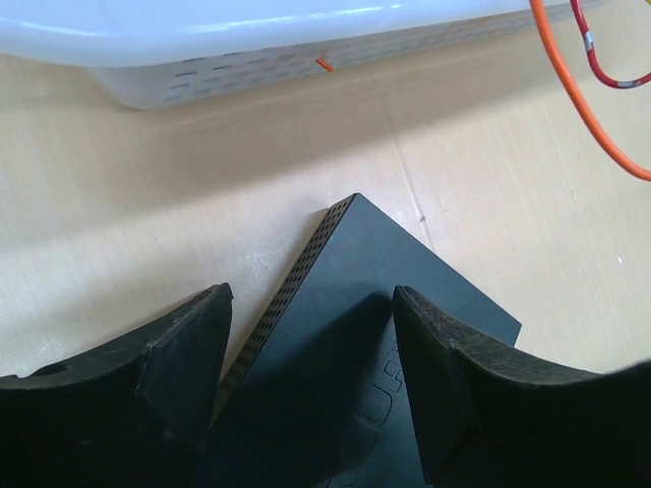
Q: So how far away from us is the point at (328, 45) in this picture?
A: About 12.6 cm.
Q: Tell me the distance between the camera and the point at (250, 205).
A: About 16.2 cm.
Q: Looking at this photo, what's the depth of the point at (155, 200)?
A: About 14.7 cm.
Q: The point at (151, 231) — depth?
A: About 14.5 cm.
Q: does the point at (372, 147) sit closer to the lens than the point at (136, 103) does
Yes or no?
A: No.
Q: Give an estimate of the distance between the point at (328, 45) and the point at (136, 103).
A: About 6.9 cm.
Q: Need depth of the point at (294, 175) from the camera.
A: About 17.1 cm.
